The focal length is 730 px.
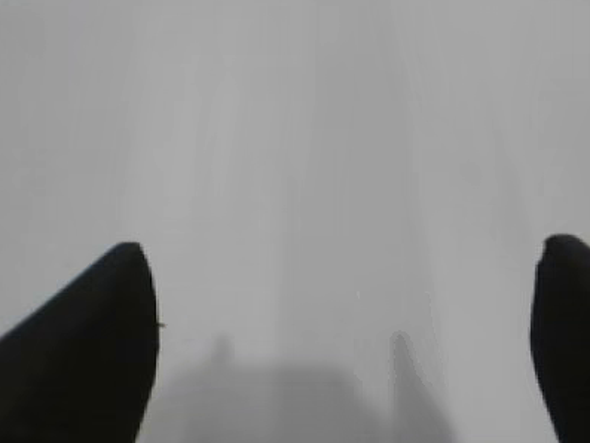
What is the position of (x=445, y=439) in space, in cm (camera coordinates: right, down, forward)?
(6.2, 8.9, 30.8)

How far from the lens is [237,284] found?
0.348m

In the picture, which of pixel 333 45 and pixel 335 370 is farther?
pixel 333 45

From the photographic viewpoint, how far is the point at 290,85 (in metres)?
0.405

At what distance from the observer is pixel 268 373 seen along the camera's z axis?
0.327m

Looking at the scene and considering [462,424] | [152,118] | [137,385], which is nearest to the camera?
[137,385]

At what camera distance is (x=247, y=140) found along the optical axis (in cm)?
38.8

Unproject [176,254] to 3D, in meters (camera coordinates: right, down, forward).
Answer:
(-0.056, 0.015, 0.358)

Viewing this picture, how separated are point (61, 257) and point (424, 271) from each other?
172mm

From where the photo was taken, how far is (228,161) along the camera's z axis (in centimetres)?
38.2

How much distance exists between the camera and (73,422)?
9.4 centimetres

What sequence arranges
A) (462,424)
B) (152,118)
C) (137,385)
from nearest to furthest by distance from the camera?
(137,385) → (462,424) → (152,118)

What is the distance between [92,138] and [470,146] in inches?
7.86

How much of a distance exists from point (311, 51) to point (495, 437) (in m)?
0.230

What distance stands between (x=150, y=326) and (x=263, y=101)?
29.1 centimetres

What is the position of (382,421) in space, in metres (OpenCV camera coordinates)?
(0.037, 0.083, 0.313)

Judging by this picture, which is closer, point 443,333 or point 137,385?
point 137,385

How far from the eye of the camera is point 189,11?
438mm

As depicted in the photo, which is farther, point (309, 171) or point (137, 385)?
point (309, 171)

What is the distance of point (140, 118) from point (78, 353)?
31.9 cm

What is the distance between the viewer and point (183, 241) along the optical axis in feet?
1.184

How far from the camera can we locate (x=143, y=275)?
117 millimetres

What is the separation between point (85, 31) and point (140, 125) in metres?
0.081
